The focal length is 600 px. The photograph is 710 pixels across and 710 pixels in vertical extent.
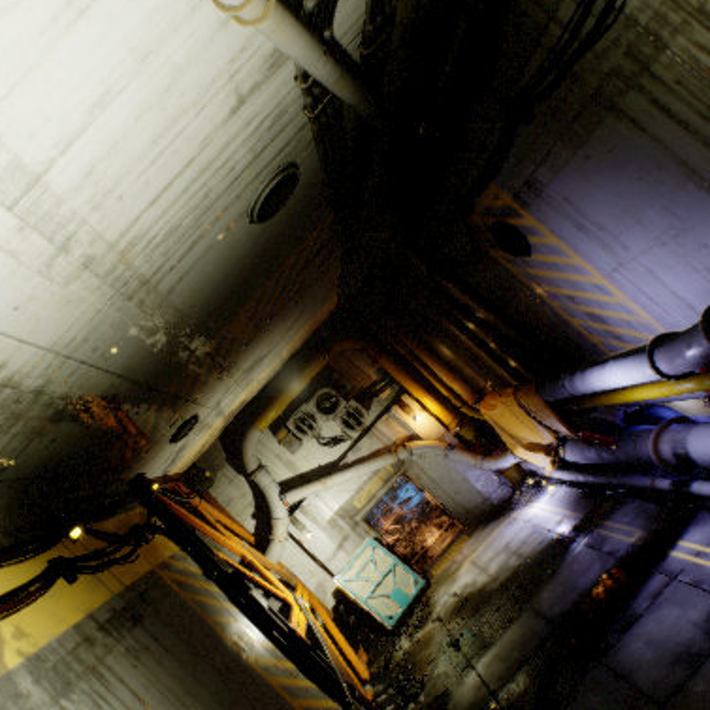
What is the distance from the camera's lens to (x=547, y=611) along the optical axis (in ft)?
34.1

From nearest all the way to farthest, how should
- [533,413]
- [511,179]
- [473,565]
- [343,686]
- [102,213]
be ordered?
[102,213]
[511,179]
[343,686]
[533,413]
[473,565]

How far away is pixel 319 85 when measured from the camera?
5849 mm

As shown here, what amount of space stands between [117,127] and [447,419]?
14070 millimetres

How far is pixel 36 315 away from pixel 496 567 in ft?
38.8

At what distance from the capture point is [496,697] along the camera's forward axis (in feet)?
31.0

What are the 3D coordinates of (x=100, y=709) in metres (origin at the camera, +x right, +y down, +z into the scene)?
(-2.39, 3.33, 5.13)

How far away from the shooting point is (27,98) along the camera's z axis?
3.23 meters

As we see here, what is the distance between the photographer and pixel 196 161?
521 centimetres

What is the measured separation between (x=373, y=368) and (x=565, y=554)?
311 inches

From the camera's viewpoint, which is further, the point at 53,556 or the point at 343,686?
the point at 343,686

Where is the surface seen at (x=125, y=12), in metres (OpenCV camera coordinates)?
(-1.30, -1.89, 3.43)

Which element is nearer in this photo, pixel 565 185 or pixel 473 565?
pixel 565 185

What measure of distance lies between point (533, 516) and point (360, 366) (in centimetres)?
632

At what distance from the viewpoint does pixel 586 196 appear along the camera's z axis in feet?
29.0

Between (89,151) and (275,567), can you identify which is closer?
(89,151)

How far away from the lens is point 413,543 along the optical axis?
2041 cm

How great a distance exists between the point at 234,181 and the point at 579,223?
5.52 meters

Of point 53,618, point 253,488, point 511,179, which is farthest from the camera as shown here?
point 253,488

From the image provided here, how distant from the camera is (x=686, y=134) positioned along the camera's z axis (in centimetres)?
691

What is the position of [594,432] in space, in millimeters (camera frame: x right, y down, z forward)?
(4462, 1549, 11963)

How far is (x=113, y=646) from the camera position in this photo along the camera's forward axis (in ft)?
20.3

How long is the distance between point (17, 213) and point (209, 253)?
3.19 meters
